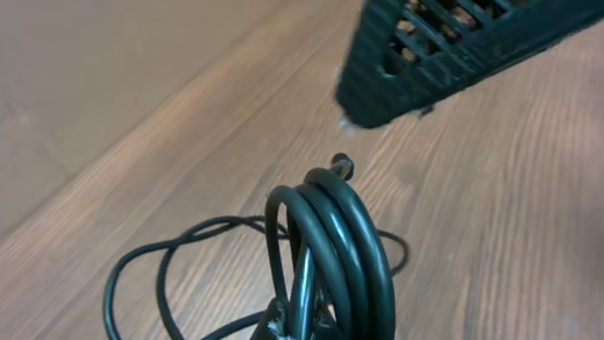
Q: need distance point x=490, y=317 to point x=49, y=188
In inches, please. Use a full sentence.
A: The actual distance between point x=490, y=317 and point x=49, y=188 is close to 22.9 in.
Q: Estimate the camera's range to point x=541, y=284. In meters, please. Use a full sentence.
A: From the viewpoint of this photo, point x=541, y=284 is 0.378 m away.
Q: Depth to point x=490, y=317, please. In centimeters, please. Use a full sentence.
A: The z-distance from the camera to point x=490, y=317 is 36.2 cm.
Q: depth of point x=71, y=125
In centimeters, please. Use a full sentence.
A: Point x=71, y=125 is at a depth of 53.9 cm.
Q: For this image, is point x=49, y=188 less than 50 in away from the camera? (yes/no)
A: Yes
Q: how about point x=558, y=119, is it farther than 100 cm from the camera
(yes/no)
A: No
